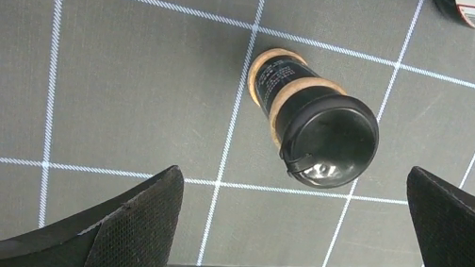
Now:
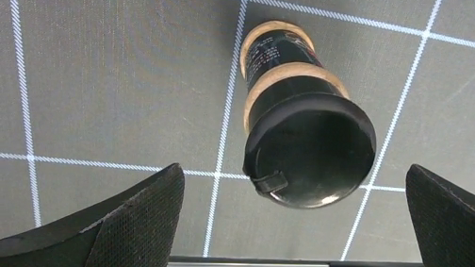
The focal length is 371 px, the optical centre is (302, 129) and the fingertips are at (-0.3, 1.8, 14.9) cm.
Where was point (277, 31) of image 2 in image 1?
[283, 56]
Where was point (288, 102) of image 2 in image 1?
[319, 100]
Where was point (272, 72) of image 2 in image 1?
[295, 83]
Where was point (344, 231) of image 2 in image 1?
[326, 239]
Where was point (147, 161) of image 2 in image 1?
[155, 170]
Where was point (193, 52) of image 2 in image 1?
[208, 72]
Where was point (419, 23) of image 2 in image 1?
[393, 55]
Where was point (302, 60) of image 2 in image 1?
[314, 76]
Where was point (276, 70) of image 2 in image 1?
[298, 81]
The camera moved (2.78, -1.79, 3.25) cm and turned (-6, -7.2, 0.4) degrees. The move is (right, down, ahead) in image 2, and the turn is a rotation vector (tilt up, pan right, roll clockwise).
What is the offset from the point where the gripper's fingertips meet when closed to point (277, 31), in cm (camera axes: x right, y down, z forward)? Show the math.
Match in image 1: (283, 56)
Lens distortion: small
With the camera's turn undone = (283, 56) rotated by (6, 7.2, -0.4) degrees = (329, 14)
Parallax in x = 329 − 277 = 52 px
Pixels from centre = 329 − 302 = 27 px
Depth = (focal length × move right − pixels from centre × move ahead) ÷ parallax = (371 × 2.78 − 27 × 3.25) ÷ 52 = (1031.38 − 87.75) ÷ 52 = 943.63 ÷ 52 = 18.1 cm
Right of the camera = (x − centre x) × depth ÷ focal length = (277 − 302) × 18.1 ÷ 371 = -1.2 cm
Down from the camera = (y − centre y) × depth ÷ focal length = (31 − 129) × 18.1 ÷ 371 = -4.8 cm
From the fingertips = (right, down, depth) − fingertips = (-1.2, -4.8, 18.1) − (-0.3, 1.8, 14.9) = (-0.9, -6.6, 3.2) cm
Would the fingertips close on that exact spot? no
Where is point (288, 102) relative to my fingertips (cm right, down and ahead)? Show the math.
Match in image 1: (319, 100)
Lens distortion: small
With the camera's turn undone = (319, 100) rotated by (6, 7.2, -0.4) degrees = (367, 59)
Parallax in x = 367 − 288 = 79 px
Pixels from centre = 367 − 302 = 65 px
Depth = (focal length × move right − pixels from centre × move ahead) ÷ parallax = (371 × 2.78 − 65 × 3.25) ÷ 79 = (1031.38 − 211.25) ÷ 79 = 820.13 ÷ 79 = 10.4 cm
Right of the camera = (x − centre x) × depth ÷ focal length = (288 − 302) × 10.4 ÷ 371 = -0.4 cm
Down from the camera = (y − centre y) × depth ÷ focal length = (102 − 129) × 10.4 ÷ 371 = -0.8 cm
From the fingertips = (right, down, depth) − fingertips = (-0.4, -0.8, 10.4) − (-0.3, 1.8, 14.9) = (-0.1, -2.6, -4.5) cm
Would the fingertips close on that exact spot? no
